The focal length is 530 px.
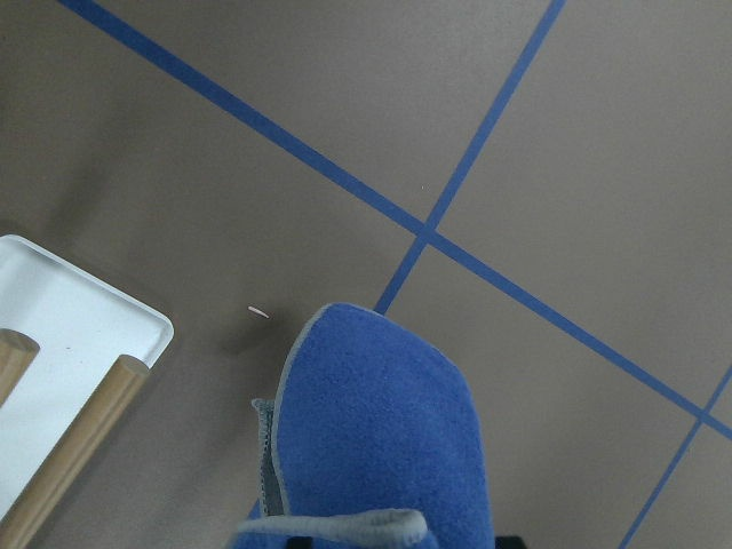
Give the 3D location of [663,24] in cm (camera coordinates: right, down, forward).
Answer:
(23.0, -19.5, 40.8)

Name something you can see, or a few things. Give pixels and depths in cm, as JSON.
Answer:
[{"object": "towel", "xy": [376, 422], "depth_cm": 24.7}]

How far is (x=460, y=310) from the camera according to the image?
1.332 feet

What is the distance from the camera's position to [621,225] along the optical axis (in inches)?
17.49

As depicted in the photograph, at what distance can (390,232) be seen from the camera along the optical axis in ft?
1.210

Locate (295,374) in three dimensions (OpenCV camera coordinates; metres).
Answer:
(-0.036, 0.050, 0.272)

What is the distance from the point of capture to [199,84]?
0.302 m

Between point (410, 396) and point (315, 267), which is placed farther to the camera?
point (315, 267)

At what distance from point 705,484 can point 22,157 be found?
699 millimetres

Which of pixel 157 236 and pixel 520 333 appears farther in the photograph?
pixel 520 333

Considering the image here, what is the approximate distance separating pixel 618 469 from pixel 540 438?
0.116 meters

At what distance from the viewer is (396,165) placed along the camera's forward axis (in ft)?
1.174

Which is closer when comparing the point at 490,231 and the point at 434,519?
the point at 434,519

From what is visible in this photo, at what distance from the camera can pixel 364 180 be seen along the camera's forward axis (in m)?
0.352

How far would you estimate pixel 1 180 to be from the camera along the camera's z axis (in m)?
0.279

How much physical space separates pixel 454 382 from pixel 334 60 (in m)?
0.206

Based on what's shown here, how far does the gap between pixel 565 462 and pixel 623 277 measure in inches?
7.04

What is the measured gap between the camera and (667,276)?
0.479m
